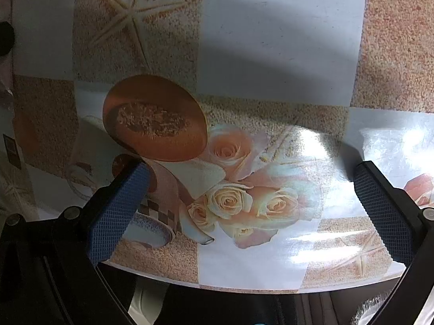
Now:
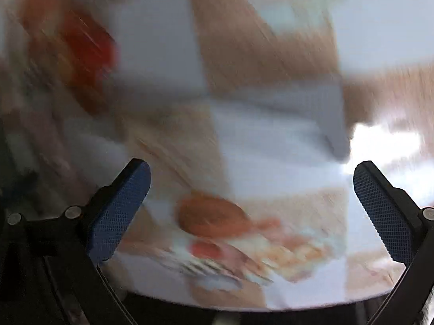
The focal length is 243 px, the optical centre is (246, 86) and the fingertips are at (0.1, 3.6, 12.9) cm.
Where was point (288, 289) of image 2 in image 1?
[232, 255]
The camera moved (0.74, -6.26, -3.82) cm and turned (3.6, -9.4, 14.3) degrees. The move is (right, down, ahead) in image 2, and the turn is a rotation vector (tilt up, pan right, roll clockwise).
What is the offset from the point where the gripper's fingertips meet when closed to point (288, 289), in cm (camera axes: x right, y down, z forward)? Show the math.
In image 1: (232, 255)
Lens distortion: too large to triangulate
Estimated depth ≈ 17.0 cm
Right of the camera ≈ 4.0 cm
Down from the camera ≈ 19.5 cm
Offset = (right, down, depth) - fingertips = (4.0, 19.5, 17.0) - (0.1, 3.6, 12.9) = (3.9, 15.9, 4.1) cm
If I closed now, would that point be between the fingertips? no
